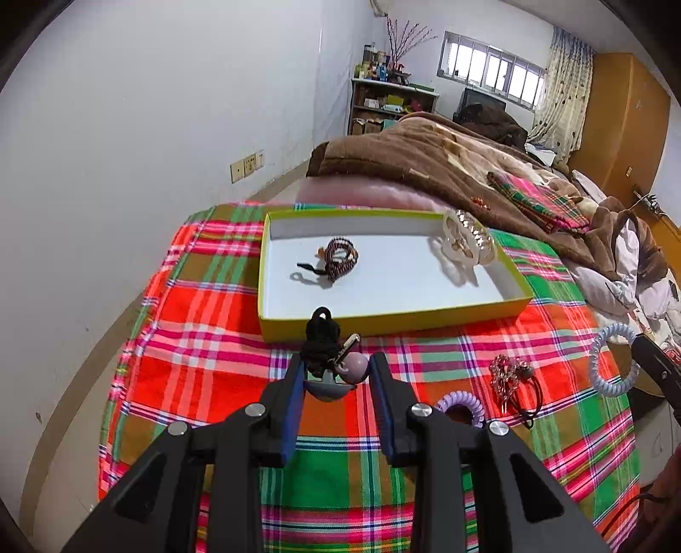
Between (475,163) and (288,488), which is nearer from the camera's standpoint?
(288,488)

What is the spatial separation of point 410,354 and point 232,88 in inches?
43.73

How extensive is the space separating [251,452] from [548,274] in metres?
0.443

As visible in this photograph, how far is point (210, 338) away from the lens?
19.6cm

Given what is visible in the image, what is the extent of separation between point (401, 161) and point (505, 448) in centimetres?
52.2

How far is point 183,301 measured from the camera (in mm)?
218

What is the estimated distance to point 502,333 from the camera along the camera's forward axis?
0.228 meters

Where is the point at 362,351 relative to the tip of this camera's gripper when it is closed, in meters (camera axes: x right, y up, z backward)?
(0.022, -0.012, -0.076)

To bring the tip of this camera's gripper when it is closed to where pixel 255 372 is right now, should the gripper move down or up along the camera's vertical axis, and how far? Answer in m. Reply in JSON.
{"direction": "down", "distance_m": 0.025}

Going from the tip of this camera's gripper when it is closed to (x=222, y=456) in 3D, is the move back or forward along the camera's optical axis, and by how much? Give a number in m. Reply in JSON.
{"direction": "back", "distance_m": 0.074}

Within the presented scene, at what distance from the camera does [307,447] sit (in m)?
0.153

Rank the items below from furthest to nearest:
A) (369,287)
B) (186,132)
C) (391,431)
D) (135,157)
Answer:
(186,132) > (135,157) > (369,287) > (391,431)

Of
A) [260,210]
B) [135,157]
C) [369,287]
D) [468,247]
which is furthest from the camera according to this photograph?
[135,157]

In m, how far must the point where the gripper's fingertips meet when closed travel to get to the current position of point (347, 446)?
0.074

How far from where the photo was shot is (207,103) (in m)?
0.677

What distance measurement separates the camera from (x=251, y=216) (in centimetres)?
32.4

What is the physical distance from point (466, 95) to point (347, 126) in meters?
1.186

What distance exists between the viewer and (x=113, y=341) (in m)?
0.650

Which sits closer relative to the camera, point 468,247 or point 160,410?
point 160,410

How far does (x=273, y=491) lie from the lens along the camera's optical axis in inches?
5.07

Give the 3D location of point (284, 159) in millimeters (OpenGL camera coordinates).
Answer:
(-292, 761, -1336)

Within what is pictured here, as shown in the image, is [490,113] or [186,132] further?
[490,113]

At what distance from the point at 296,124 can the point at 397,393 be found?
62.33 inches

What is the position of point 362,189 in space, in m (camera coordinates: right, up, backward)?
(0.049, 0.191, -0.458)

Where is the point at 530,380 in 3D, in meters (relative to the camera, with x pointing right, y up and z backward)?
(0.189, -0.085, -0.193)

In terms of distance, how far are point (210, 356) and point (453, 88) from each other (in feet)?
9.015

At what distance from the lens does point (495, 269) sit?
0.937 ft
